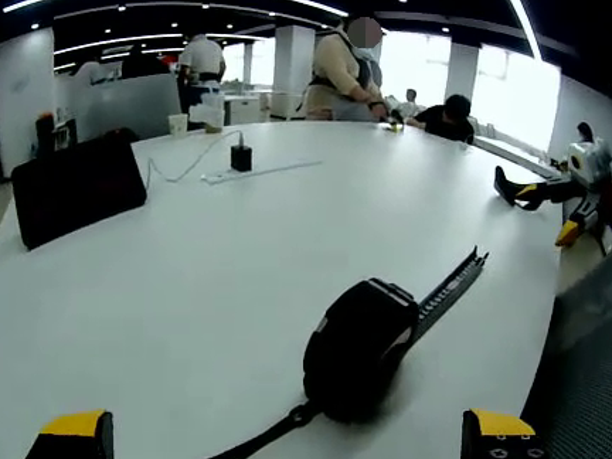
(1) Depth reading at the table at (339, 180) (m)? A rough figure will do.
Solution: Judging by eye, the table at (339, 180) is 0.62 metres from the camera.
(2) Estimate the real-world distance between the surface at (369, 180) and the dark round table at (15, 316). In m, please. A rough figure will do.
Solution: I can't tell, because I don't see any dark round table.
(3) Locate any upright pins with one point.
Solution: I don't see any upright pins in this image.
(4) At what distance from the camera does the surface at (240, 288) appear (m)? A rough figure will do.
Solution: Measured from the camera, the surface at (240, 288) is 0.29 metres away.
